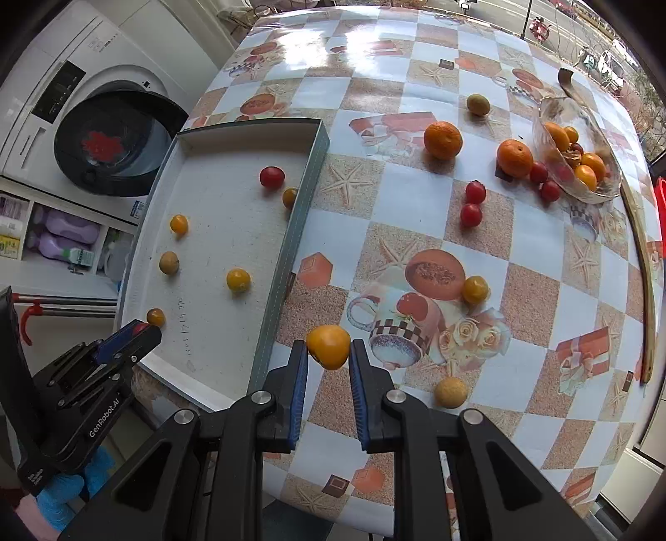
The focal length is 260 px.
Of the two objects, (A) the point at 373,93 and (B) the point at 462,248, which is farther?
(A) the point at 373,93

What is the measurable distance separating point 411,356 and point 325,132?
223 millimetres

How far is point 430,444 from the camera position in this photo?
0.180 feet

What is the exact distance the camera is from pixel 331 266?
226mm

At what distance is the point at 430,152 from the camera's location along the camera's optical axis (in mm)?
203

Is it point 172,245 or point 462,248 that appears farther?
point 172,245

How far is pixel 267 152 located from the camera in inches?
9.99

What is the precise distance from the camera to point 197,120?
0.989ft

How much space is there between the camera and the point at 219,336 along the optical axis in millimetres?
240

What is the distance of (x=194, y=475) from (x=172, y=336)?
253mm

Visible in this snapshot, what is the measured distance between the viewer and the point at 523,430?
0.531 ft

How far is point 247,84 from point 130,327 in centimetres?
36.4

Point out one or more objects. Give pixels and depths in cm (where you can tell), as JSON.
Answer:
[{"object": "long wooden stick", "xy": [647, 266]}, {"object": "yellow-orange tomato", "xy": [328, 340], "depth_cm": 11.6}]

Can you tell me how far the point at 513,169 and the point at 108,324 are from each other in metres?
0.869

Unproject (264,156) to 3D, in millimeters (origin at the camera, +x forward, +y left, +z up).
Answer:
(254, 69, 143)

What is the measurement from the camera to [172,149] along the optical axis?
0.261 m

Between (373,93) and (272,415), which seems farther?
(373,93)

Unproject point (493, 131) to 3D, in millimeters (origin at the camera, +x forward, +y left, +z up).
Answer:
(198, -183, 168)
